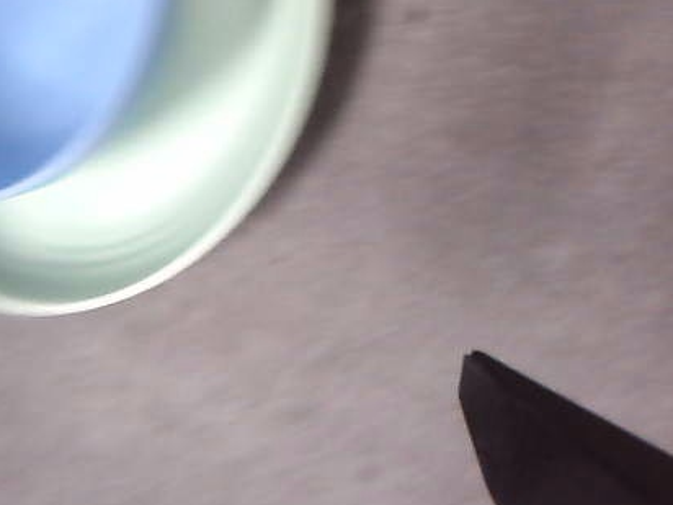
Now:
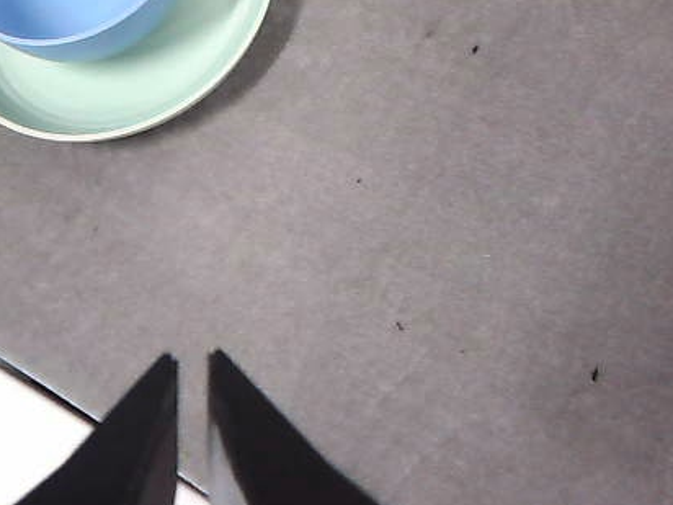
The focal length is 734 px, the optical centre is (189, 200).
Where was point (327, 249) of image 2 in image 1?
[261, 368]
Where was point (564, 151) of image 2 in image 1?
[576, 162]
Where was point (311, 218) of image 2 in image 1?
[231, 325]
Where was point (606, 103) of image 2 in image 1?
[635, 68]
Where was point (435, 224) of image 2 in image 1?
[401, 311]
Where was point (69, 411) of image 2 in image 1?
out of view
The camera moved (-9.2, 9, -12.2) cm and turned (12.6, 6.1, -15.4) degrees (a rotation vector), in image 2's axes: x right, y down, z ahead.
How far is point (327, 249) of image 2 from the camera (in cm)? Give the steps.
Same point in image 1: (261, 368)
Lens distortion: small
With the camera's turn undone = (261, 368) rotated by (-12.6, -6.1, 15.4) degrees = (112, 551)
Parallax in y = 551 - 249 = 302 px
Pixels from centre = 551 - 200 = 351 px
Depth = (focal length · move down - pixels from centre · move ahead) / parallax = (734 · 9 - 351 · (-12.2)) / 302 = (6606 - (-4282.2)) / 302 = 10888.2 / 302 = 36.1 cm
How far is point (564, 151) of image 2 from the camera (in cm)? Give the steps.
Same point in image 1: (576, 162)
Lens distortion: small
With the camera's turn undone = (576, 162) rotated by (-12.6, -6.1, 15.4) degrees = (466, 413)
Parallax in y = 413 - 151 = 262 px
Pixels from centre = 413 - 200 = 213 px
Depth = (focal length · move down - pixels from centre · move ahead) / parallax = (734 · 9 - 213 · (-12.2)) / 262 = (6606 - (-2598.6)) / 262 = 9204.6 / 262 = 35.1 cm
